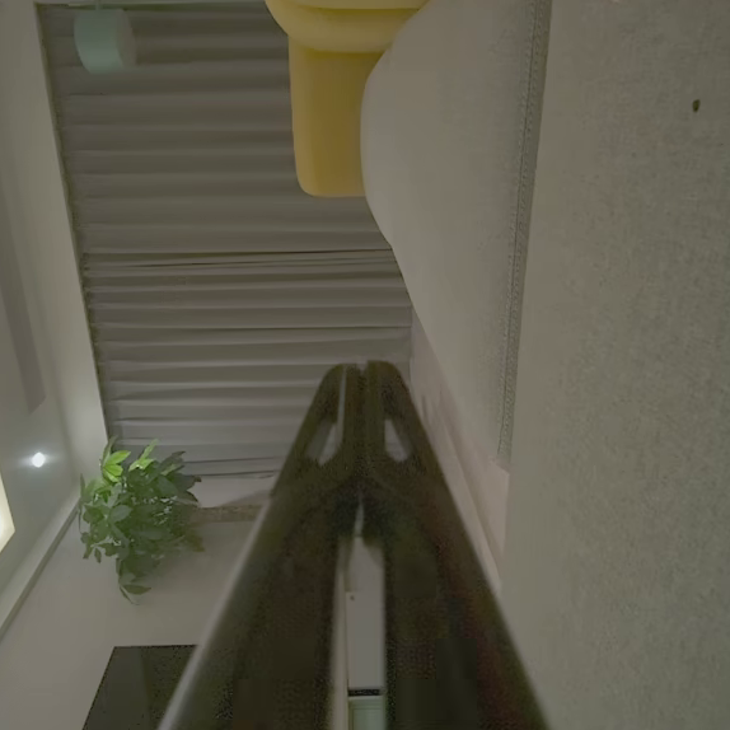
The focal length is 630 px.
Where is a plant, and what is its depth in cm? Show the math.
Pixel: (136, 502)
Endpoints: (137, 458), (142, 593)
Size in pixels = √((142 - 137)² + (593 - 458)²) = 135 px
True size ≈ 72.3 cm
Depth = focal length · true size / size in pixels = 630 · 72.3 / 135 = 337.4 cm
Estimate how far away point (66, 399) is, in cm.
406.3
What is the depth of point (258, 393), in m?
4.129
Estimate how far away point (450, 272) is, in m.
0.723
